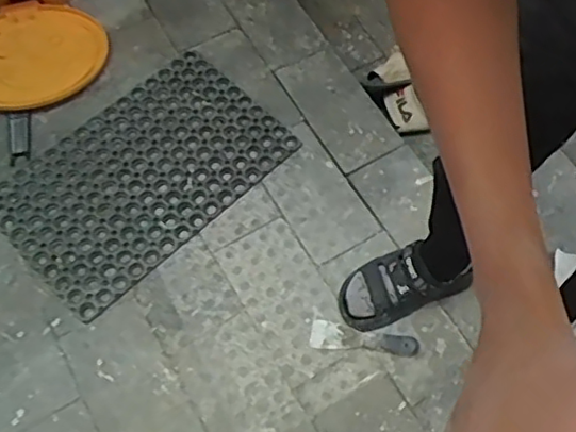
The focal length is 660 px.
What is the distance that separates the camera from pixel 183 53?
5.040ft

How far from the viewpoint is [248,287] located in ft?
4.190

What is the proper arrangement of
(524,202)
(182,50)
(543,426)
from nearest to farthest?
(543,426)
(524,202)
(182,50)

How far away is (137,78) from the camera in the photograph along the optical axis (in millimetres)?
1506

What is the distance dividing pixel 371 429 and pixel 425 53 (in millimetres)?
926

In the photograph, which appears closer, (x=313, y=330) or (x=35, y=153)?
(x=313, y=330)

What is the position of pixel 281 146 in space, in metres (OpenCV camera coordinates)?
(-0.011, -0.147, 1.406)

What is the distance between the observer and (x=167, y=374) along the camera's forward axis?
4.004 feet

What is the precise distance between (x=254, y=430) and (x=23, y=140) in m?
0.769

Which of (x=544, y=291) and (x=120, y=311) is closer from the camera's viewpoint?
(x=544, y=291)

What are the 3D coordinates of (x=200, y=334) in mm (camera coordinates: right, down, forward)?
(-155, 215, 1237)

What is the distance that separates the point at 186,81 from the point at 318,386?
730mm

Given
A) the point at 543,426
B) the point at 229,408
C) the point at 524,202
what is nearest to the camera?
the point at 543,426

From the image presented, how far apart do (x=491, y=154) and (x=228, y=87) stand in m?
1.214

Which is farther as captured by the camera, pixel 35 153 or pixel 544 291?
pixel 35 153

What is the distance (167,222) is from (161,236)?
0.031 metres

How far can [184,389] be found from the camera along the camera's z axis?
3.939 feet

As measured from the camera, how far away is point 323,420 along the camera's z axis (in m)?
1.158

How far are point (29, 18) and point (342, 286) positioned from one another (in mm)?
973

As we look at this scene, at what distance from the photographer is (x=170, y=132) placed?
143.5 cm

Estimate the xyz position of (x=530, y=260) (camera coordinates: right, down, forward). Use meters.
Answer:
(0.110, 0.020, 0.290)

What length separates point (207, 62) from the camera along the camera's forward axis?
1522mm

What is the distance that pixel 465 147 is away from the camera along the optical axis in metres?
0.321
